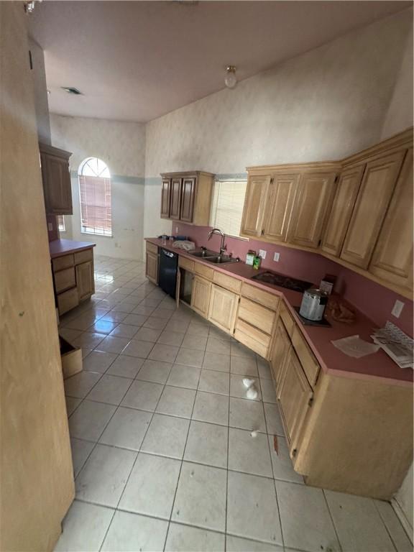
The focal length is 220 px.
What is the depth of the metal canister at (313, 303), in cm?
168.7
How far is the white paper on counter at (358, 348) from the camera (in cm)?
141.4
